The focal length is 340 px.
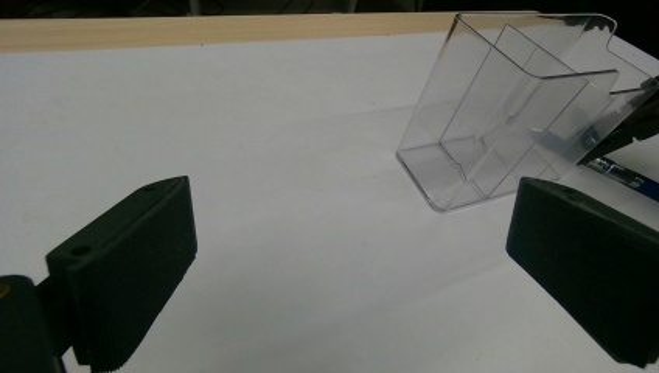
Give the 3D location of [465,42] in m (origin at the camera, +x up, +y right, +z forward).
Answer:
(0.074, 0.069, 0.171)

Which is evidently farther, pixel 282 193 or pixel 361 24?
pixel 361 24

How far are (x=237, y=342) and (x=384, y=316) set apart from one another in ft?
0.238

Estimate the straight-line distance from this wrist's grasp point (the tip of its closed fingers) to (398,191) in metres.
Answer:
0.120

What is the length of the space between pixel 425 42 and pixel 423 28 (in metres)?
0.081

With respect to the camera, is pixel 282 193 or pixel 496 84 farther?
pixel 282 193

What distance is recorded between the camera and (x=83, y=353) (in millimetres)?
61

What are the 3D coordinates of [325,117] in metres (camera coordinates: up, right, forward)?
(0.054, -0.003, 0.265)

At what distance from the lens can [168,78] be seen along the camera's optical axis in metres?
0.264

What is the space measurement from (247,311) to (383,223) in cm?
9.4

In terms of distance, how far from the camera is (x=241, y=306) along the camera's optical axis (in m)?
0.163

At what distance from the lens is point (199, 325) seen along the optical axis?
0.154 metres

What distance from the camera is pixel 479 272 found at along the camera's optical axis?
0.197 metres

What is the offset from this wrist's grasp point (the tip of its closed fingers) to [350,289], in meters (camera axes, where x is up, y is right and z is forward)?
(-0.047, 0.001, 0.064)

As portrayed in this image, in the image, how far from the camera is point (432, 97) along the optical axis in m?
0.203

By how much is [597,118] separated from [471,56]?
0.092 m

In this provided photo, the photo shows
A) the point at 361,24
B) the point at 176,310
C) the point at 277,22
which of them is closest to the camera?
the point at 176,310

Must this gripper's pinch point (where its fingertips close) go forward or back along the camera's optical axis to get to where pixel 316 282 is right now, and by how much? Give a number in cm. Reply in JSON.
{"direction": "forward", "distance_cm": 6.3}

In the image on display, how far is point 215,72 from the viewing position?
279 millimetres

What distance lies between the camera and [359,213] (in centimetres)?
21.0

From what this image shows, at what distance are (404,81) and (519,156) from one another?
152 mm

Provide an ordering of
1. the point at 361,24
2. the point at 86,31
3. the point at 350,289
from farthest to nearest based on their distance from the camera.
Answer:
the point at 361,24
the point at 86,31
the point at 350,289

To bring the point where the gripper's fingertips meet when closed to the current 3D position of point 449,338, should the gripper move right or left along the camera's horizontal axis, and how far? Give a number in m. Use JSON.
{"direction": "right", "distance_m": 0.051}

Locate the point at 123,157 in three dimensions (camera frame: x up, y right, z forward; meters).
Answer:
(0.018, -0.127, 0.207)

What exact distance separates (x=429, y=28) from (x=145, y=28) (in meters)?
0.341

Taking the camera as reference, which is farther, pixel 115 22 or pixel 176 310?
pixel 115 22

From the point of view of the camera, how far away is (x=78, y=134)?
0.212m
